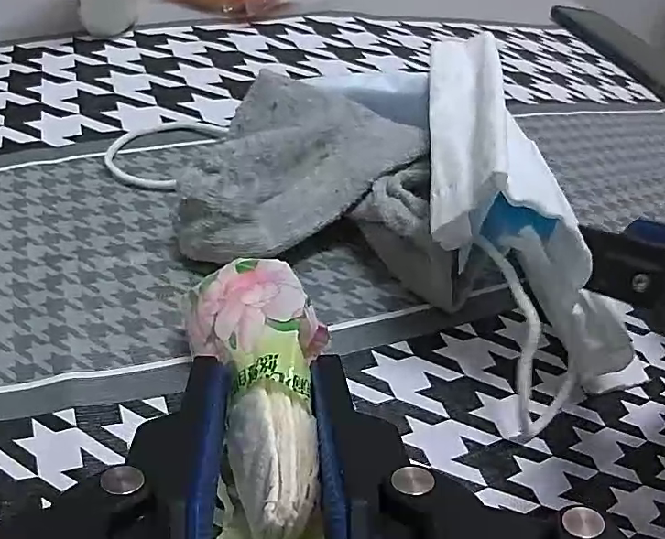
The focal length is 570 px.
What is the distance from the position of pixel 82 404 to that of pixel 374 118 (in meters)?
0.143

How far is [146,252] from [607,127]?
275mm

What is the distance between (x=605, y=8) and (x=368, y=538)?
2009 mm

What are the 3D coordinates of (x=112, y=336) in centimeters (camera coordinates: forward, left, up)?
(15.3, 6.3, -2.0)

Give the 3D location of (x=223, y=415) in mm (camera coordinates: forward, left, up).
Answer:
(98, 19, -27)

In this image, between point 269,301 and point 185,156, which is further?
point 185,156

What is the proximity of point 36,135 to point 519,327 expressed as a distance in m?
0.206

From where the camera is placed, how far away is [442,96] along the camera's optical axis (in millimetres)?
191

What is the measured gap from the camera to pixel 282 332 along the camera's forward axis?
11.9 centimetres

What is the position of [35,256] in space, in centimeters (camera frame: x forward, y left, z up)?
(16.7, 9.7, 0.3)

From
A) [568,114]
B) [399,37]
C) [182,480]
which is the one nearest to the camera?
[182,480]

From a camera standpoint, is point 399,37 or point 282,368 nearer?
point 282,368

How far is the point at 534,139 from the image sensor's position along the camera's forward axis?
0.901 feet

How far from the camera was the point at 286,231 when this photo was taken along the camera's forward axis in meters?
0.179

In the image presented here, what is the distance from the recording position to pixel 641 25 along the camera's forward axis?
1728 mm

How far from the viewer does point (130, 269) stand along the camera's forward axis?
172mm

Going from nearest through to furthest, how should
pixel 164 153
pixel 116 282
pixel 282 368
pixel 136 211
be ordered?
pixel 282 368 < pixel 116 282 < pixel 136 211 < pixel 164 153

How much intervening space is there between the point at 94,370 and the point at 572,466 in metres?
0.139

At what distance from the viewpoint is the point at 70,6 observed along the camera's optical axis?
12.38 inches

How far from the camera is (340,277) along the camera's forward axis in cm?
18.5

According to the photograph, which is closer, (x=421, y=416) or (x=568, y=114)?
(x=421, y=416)

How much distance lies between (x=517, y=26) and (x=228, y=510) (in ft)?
1.393

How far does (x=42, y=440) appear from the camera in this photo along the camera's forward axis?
12.6 centimetres
